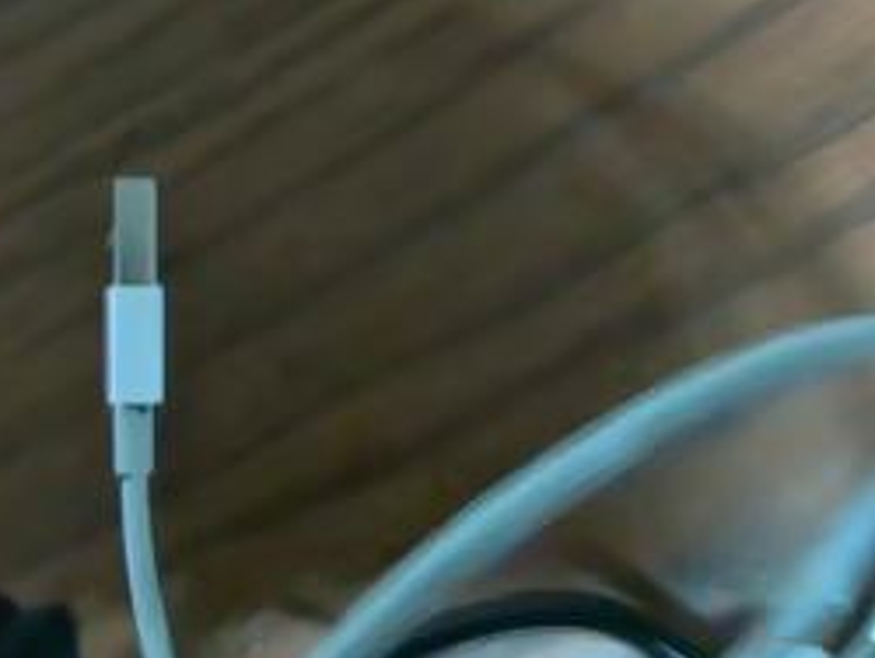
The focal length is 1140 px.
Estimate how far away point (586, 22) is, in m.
0.147
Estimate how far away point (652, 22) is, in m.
0.148
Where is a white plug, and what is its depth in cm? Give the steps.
Location: (134, 313)
Edges: (136, 180), (136, 407)
Size in the image = 407 - 180 = 227 px
Real size ≈ 2.8 cm
Depth = focal length · real size / size in the image = 1140 · 2.8 / 227 = 14.1 cm
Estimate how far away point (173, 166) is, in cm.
14.3
